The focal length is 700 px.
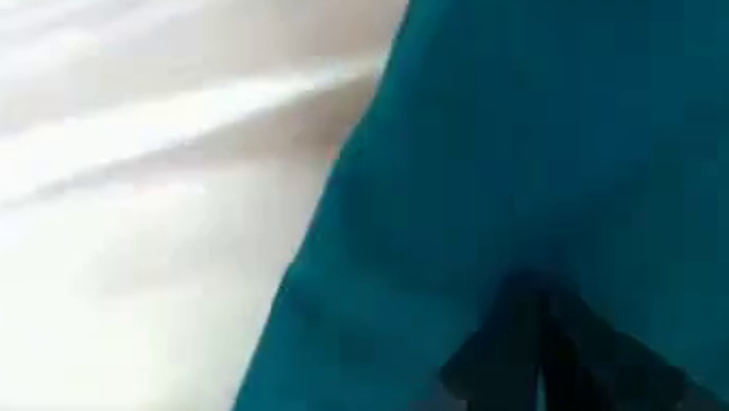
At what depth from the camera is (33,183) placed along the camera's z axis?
4.31 inches

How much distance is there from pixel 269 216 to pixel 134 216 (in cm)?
2.1

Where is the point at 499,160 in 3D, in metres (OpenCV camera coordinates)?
(0.019, -0.006, 0.096)

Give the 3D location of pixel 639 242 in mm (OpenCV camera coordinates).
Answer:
(42, 6, 100)

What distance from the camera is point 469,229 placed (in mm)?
103

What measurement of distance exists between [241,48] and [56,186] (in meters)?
0.040

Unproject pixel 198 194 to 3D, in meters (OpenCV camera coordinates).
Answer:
(-0.022, -0.001, 0.100)

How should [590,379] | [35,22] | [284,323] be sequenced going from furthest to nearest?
[284,323] > [35,22] > [590,379]

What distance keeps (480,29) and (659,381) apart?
48 mm

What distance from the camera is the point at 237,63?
8.8 centimetres

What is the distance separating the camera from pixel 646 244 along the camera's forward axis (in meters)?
0.100

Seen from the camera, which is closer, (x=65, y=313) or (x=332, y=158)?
(x=332, y=158)

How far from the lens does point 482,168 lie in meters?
0.097

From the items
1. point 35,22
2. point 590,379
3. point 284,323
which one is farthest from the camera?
point 284,323

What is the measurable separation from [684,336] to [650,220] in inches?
0.93

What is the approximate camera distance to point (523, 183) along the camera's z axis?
9.7cm

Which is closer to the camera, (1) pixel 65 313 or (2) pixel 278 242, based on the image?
(2) pixel 278 242

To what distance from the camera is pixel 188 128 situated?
0.095 metres

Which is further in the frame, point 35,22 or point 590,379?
point 35,22

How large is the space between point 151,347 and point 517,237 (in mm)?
63

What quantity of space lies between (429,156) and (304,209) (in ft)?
0.061

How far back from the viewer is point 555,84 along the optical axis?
0.090 meters

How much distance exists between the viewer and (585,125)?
0.092 m
